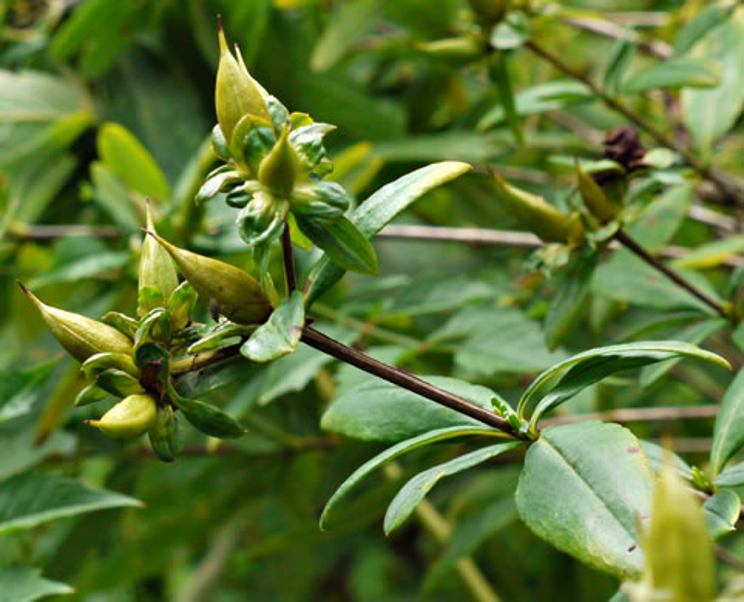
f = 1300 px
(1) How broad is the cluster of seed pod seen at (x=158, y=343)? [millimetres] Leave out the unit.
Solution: 26
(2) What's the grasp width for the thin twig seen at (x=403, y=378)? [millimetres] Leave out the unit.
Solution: 2
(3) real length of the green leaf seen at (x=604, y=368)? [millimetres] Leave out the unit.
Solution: 28
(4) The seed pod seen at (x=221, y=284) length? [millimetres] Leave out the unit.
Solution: 18
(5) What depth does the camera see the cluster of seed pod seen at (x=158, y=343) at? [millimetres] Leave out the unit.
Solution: 165
